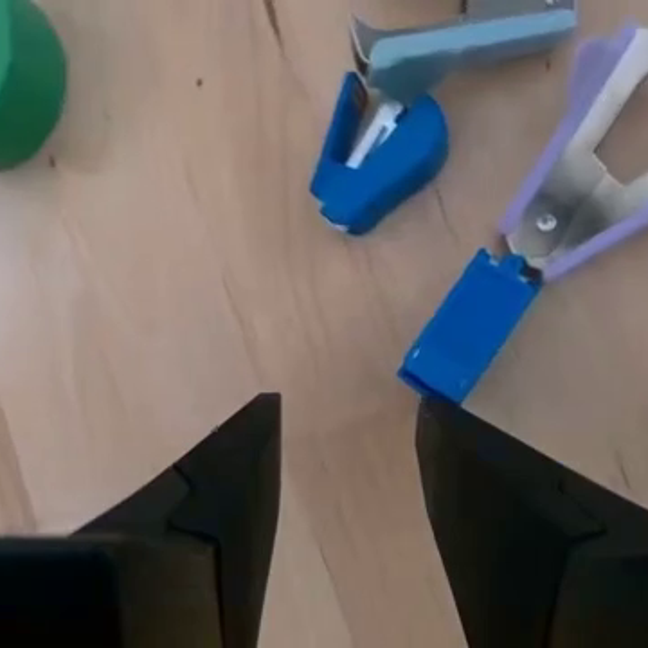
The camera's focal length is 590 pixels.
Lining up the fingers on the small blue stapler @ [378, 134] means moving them 0.9 cm to the right and 4.9 cm up.
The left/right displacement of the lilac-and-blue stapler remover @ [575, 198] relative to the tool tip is 5.3 cm to the right.
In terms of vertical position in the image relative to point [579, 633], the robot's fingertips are further up.
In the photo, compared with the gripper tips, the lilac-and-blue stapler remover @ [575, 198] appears higher.
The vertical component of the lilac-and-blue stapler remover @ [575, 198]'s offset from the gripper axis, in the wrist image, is 3.5 cm up.
